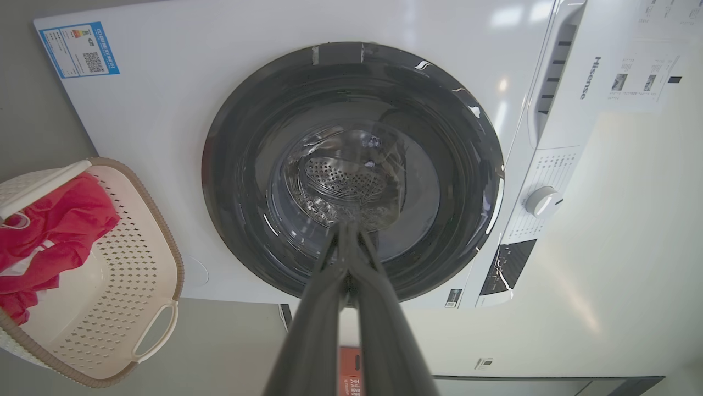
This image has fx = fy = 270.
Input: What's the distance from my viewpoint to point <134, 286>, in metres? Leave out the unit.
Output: 0.52
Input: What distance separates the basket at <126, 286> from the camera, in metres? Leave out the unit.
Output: 0.52
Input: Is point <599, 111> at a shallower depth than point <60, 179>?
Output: no
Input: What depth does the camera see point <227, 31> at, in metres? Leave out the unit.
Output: 0.39
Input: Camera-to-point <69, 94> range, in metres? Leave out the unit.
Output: 0.45
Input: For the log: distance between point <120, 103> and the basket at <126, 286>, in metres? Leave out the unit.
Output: 0.35
